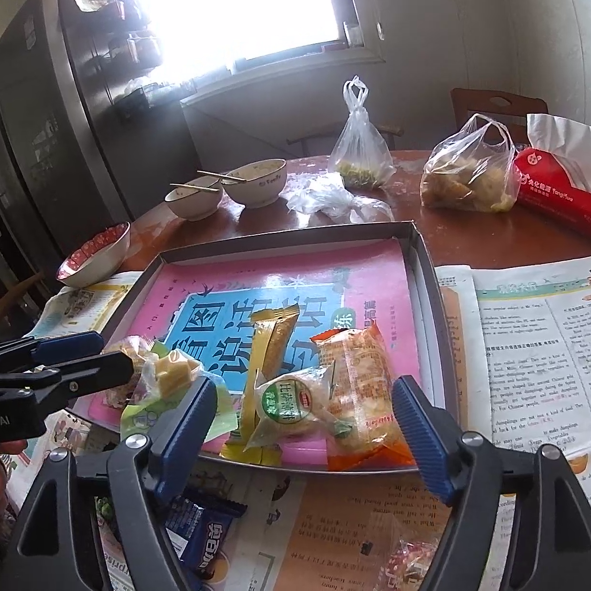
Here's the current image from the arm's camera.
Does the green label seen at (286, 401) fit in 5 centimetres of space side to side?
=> yes
